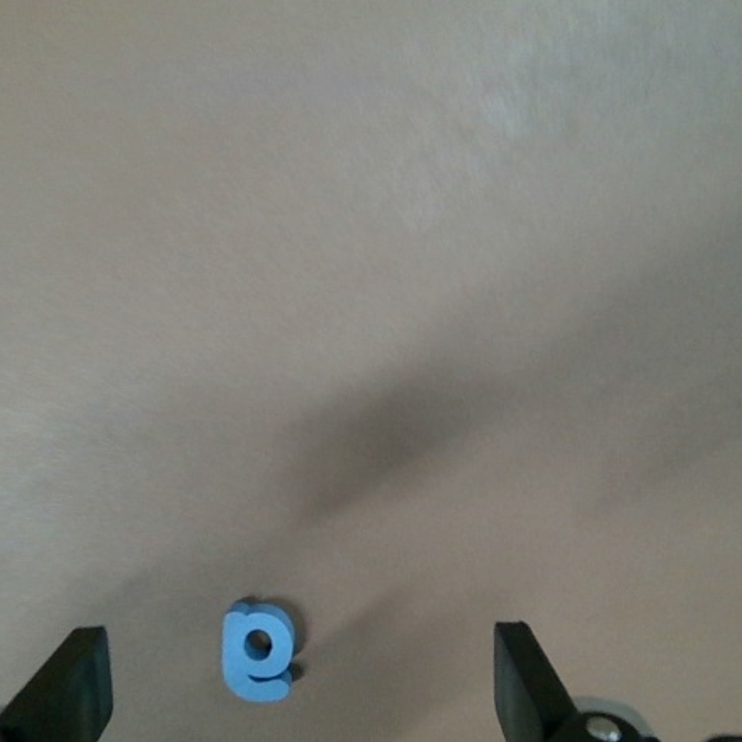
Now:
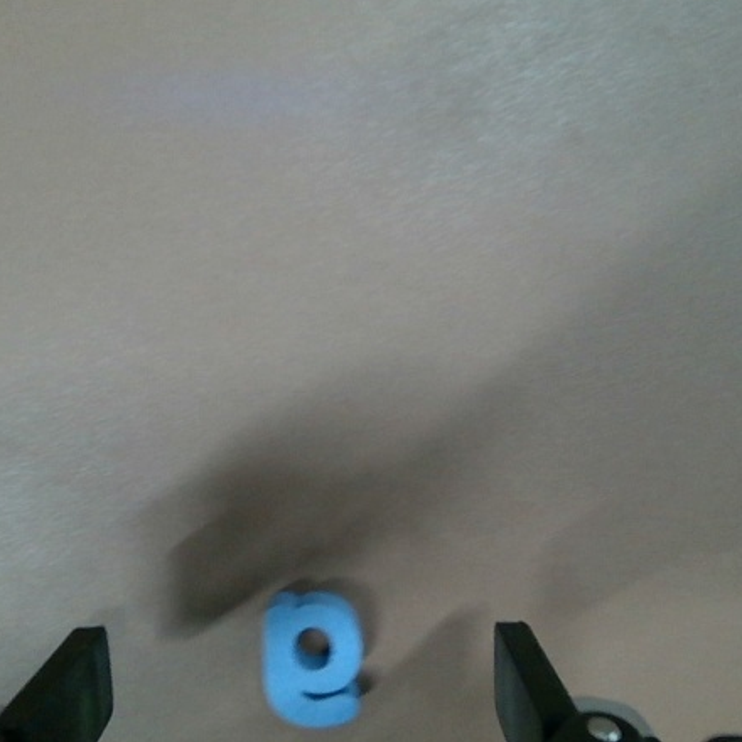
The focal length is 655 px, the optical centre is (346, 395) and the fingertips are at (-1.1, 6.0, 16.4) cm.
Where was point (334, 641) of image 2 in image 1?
[275, 640]
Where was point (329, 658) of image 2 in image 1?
[270, 652]
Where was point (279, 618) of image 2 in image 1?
[235, 620]
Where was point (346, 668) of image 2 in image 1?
[283, 660]
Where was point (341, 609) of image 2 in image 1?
[281, 618]
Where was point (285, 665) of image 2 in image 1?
[237, 655]
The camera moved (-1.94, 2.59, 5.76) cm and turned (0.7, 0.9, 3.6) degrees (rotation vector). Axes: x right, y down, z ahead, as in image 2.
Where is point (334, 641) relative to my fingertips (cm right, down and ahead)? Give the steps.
Match in image 1: (275, 640)
Lens distortion: small
Without the rotation = (275, 640) rotated by (-0.7, -0.9, -3.6) degrees = (280, 654)
Shift in x = 280 - 334 = -54 px
Pixels from centre = 280 - 346 = -66 px
Depth = (focal length * move right - pixels from centre * move ahead) / shift = (655 * (-1.94) - (-66) * 5.76) / (-54) = (-1270.7 - (-380.16)) / (-54) = -890.54 / (-54) = 16.5 cm
Right of the camera = (x - centre x) * depth / focal length = (334 - 346) * 16.5 / 655 = -0.3 cm
Down from the camera = (y - centre y) * depth / focal length = (641 - 395) * 16.5 / 655 = 6.2 cm
Offset = (right, down, depth) - fingertips = (-0.3, 6.2, 16.5) - (-1.1, 6.0, 16.4) = (0.8, 0.2, 0.1) cm
Between the fingers? yes
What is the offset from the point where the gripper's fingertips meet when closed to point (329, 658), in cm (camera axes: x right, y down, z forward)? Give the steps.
Match in image 1: (270, 652)
Lens distortion: small
Without the rotation = (270, 652) rotated by (-0.7, -0.9, -3.6) degrees = (276, 666)
Shift in x = 276 - 329 = -53 px
Pixels from centre = 276 - 346 = -70 px
Depth = (focal length * move right - pixels from centre * move ahead) / shift = (655 * (-1.94) - (-70) * 5.76) / (-53) = (-1270.7 - (-403.2)) / (-53) = -867.5 / (-53) = 16.4 cm
Right of the camera = (x - centre x) * depth / focal length = (329 - 346) * 16.4 / 655 = -0.4 cm
Down from the camera = (y - centre y) * depth / focal length = (658 - 395) * 16.4 / 655 = 6.6 cm
Offset = (right, down, depth) - fingertips = (-0.4, 6.6, 16.4) - (-1.1, 6.0, 16.4) = (0.7, 0.6, 0.0) cm
Between the fingers? yes
